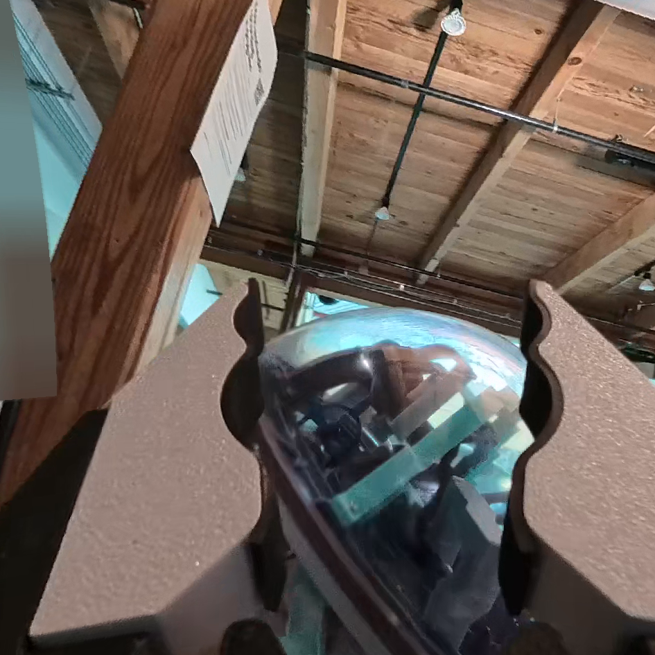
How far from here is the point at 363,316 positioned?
0.619 feet

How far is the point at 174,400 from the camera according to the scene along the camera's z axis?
9.5 cm

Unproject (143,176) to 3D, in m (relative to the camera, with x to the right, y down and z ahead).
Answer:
(-0.299, -0.250, 0.976)

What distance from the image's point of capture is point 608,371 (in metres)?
0.093

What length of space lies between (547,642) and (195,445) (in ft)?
0.176

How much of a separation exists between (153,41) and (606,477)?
1155mm

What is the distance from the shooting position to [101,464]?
8.4 centimetres

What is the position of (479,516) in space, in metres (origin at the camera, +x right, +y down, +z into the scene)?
(0.040, 0.049, 0.142)

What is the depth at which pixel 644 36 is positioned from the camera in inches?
105.13

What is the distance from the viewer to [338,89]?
3.741 meters

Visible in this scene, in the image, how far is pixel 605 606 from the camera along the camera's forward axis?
0.060 meters

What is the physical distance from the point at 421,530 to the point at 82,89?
5022 mm

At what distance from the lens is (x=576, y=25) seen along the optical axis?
101.99 inches

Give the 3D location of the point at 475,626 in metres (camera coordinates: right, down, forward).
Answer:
(0.035, 0.071, 0.127)

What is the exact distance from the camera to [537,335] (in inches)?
4.14
